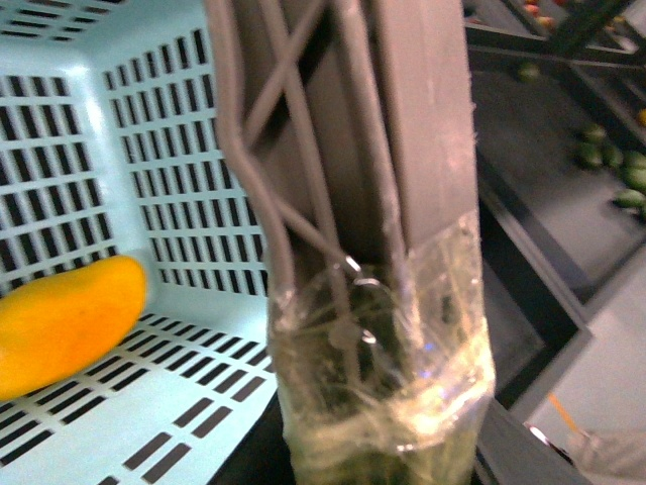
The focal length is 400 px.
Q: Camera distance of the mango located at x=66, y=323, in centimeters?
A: 24.8 cm
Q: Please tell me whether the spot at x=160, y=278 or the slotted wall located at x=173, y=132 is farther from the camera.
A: the spot at x=160, y=278
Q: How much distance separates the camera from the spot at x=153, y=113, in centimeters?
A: 27.8 cm
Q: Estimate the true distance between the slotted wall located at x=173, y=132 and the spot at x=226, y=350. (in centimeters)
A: 15.3 cm
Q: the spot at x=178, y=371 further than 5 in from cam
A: yes
